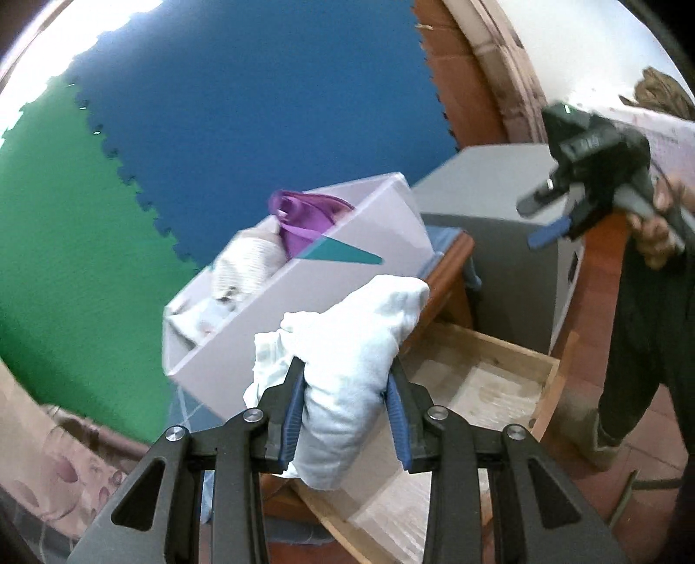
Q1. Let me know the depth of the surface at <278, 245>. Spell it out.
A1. twelve inches

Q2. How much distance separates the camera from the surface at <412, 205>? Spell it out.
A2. eleven inches

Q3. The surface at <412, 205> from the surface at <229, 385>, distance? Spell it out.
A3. ten inches

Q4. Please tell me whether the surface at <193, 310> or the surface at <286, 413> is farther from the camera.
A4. the surface at <193, 310>

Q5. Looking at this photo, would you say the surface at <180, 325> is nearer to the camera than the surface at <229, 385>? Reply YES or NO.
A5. NO

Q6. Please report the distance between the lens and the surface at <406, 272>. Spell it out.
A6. eleven inches

